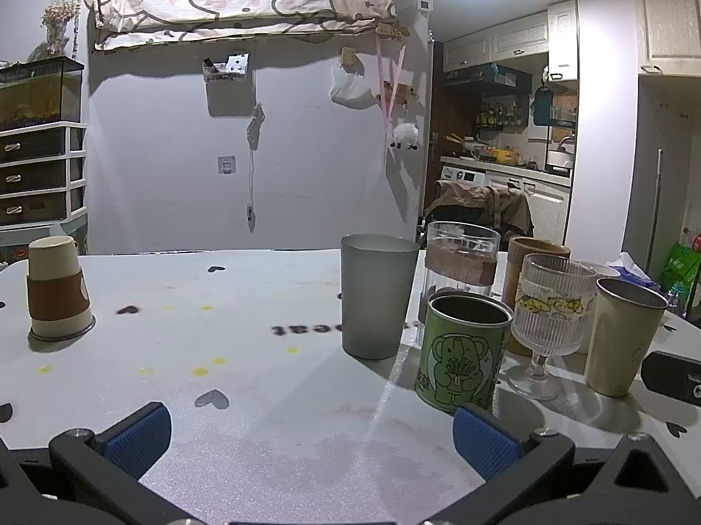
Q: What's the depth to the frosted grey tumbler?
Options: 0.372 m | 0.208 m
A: 0.372 m
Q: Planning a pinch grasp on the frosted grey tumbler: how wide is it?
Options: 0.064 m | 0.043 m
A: 0.064 m
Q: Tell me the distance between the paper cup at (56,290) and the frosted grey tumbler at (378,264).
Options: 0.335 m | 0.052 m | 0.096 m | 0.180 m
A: 0.335 m
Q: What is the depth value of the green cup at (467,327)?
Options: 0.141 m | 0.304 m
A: 0.304 m
